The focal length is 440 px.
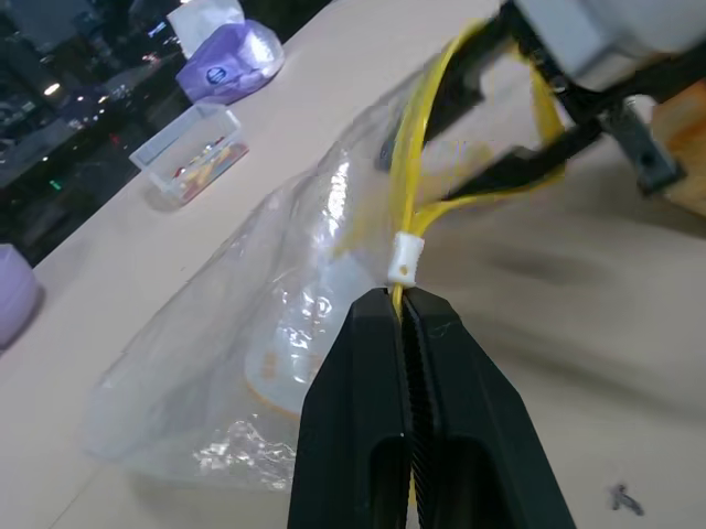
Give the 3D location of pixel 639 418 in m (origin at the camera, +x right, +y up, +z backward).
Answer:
(0.084, -0.045, -0.126)

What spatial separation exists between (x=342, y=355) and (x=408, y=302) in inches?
0.77

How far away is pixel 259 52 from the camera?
0.548 metres

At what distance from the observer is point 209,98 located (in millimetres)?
566

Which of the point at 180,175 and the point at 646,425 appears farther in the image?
the point at 180,175

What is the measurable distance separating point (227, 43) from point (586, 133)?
0.514m

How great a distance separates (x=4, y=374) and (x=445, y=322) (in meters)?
0.406

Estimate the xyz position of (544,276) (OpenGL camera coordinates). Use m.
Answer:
(0.077, -0.004, -0.175)

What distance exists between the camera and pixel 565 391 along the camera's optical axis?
0.466 ft

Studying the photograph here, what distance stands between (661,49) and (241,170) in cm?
35.9

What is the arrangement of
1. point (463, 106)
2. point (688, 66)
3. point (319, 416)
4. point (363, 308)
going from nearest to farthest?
point (319, 416) < point (363, 308) < point (688, 66) < point (463, 106)

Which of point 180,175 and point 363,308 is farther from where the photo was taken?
point 180,175

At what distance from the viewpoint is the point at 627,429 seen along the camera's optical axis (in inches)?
4.97

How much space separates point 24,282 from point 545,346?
42.4cm

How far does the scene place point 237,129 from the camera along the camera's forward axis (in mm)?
427

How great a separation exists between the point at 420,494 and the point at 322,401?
2.2cm

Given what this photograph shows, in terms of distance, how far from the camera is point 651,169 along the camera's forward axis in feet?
0.464

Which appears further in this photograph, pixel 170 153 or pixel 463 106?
pixel 170 153

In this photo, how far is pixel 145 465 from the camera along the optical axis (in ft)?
0.650

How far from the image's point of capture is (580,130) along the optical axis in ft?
0.486

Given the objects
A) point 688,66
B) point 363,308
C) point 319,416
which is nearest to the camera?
point 319,416

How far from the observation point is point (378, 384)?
6.6cm

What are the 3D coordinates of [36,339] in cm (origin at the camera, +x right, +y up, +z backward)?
(-26.6, -6.3, -36.2)
